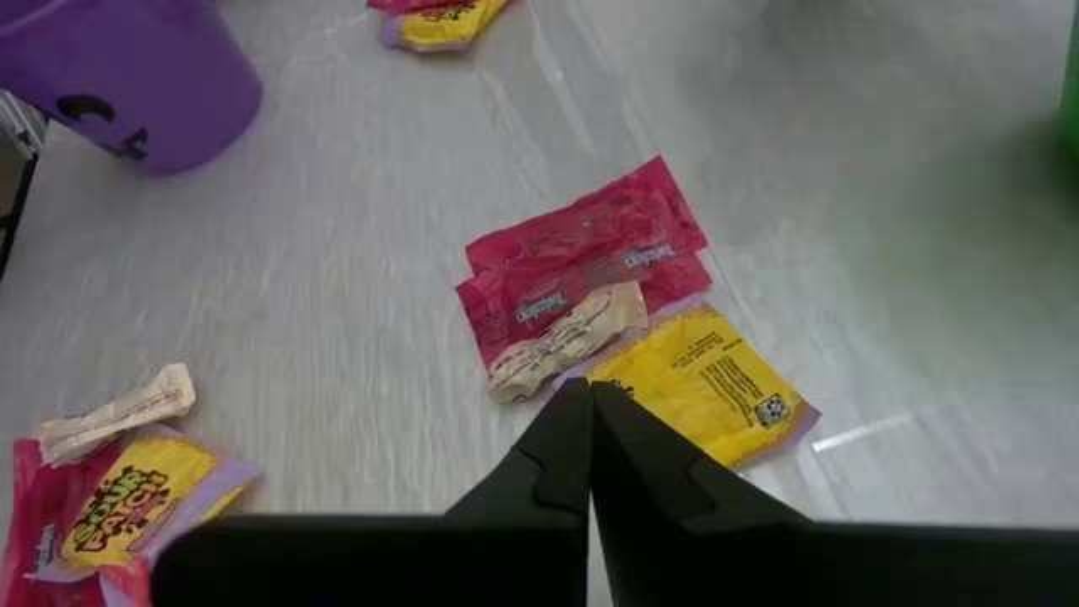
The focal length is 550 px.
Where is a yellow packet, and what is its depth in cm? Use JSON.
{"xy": [700, 386], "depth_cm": 22.1}
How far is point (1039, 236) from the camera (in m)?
0.226
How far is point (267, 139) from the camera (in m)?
0.371
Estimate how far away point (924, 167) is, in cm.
25.2
